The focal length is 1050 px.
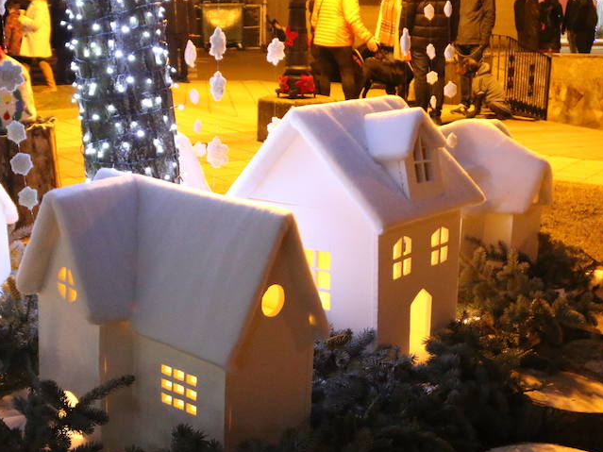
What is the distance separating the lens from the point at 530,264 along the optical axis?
20.9 ft

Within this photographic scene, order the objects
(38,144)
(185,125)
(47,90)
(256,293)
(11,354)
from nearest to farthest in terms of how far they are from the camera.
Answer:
(256,293) → (11,354) → (38,144) → (185,125) → (47,90)

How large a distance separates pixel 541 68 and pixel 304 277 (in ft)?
44.0

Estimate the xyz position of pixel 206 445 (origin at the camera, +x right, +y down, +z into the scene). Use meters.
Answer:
(-0.34, 0.78, 3.67)

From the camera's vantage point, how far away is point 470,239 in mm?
6348

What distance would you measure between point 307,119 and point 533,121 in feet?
38.2

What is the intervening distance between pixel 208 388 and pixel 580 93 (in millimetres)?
13116

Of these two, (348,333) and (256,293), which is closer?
(256,293)

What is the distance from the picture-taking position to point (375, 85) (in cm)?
1571

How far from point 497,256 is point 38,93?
12.0 meters

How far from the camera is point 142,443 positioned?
159 inches

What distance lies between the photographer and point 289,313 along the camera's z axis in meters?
3.88

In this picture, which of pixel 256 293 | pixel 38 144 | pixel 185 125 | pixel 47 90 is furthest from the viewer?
pixel 47 90

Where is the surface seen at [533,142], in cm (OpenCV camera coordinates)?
(295, -106, 1371)

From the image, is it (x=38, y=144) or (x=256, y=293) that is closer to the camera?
(x=256, y=293)

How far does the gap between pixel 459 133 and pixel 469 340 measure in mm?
1712

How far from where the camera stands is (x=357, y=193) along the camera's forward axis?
476cm

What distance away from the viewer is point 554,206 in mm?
9658

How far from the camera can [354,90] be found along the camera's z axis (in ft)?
44.0

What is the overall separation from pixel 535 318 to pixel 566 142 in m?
8.78

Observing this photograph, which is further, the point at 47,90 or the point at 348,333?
the point at 47,90

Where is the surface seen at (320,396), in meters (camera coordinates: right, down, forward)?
(0.08, 0.72, 4.42)

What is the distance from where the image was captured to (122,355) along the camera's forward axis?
4.02 meters
